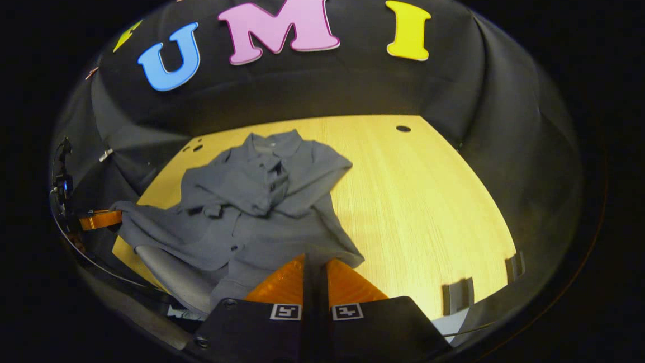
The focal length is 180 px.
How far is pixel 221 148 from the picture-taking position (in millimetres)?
596

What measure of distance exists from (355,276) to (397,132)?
1.893 feet

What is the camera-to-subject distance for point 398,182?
0.39 m

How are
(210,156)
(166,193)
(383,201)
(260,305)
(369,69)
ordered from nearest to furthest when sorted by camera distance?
1. (260,305)
2. (383,201)
3. (166,193)
4. (369,69)
5. (210,156)

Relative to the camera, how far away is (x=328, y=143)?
0.55m

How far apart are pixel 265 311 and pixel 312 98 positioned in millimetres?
688

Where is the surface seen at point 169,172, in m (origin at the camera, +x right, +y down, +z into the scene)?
(-0.595, -0.039, 0.512)

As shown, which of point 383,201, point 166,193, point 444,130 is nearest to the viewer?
point 383,201

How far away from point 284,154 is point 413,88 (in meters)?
0.57

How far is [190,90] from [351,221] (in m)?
0.76

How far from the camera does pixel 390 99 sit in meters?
0.60

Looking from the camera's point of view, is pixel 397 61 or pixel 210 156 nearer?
pixel 397 61

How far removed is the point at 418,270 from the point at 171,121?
3.443 feet

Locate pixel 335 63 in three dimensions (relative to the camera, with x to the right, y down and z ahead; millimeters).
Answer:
(51, -438, 468)

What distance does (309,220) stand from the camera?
0.31 metres

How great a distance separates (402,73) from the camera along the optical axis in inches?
19.16

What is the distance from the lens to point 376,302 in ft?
0.22

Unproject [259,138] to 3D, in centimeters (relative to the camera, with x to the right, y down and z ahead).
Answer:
(-21.5, -16.6, 57.4)

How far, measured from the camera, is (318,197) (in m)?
0.34

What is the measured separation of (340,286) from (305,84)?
0.65 metres

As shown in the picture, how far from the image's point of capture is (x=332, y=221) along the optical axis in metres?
0.30

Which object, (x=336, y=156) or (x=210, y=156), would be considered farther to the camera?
(x=210, y=156)
